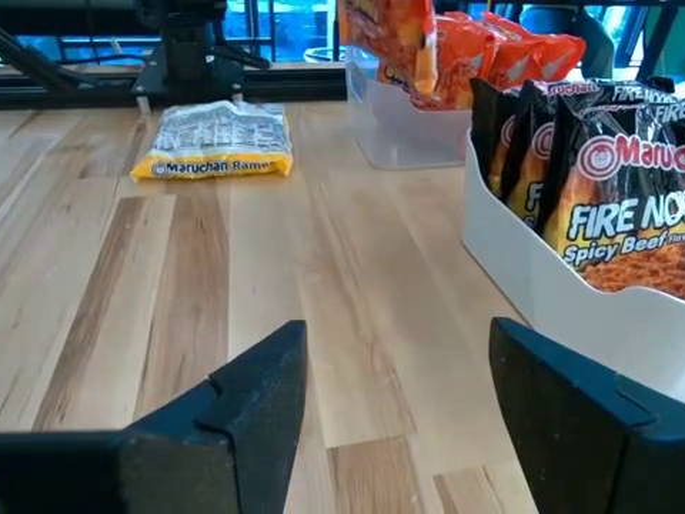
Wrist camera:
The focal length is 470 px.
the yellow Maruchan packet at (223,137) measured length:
4.7 inches
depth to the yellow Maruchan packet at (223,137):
16.2 inches
